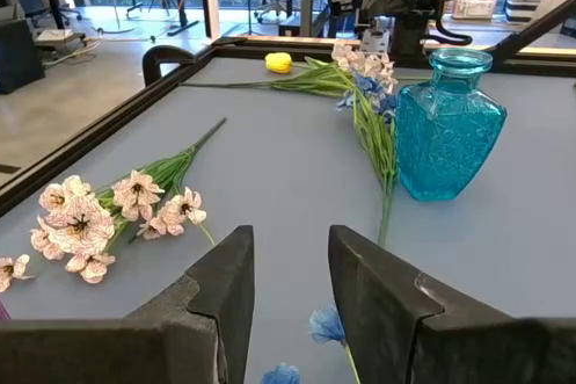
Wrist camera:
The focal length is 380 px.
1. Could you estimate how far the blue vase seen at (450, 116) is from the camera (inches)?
11.7 inches
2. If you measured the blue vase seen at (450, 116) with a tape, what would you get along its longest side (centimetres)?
13.3 centimetres
